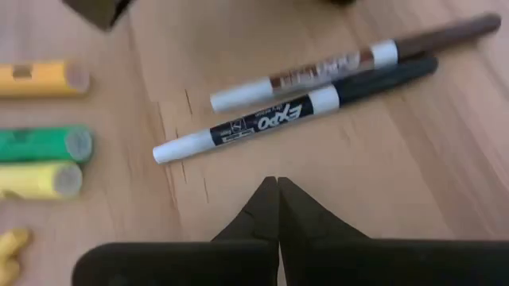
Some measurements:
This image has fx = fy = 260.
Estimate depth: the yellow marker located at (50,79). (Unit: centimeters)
About 13.2 cm
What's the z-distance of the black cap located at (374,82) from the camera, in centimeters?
About 11.9 cm
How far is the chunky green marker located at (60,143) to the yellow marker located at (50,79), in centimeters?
About 3.7 cm
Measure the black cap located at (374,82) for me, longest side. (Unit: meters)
About 0.049 m
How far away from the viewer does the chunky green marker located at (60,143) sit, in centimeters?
About 12.2 cm
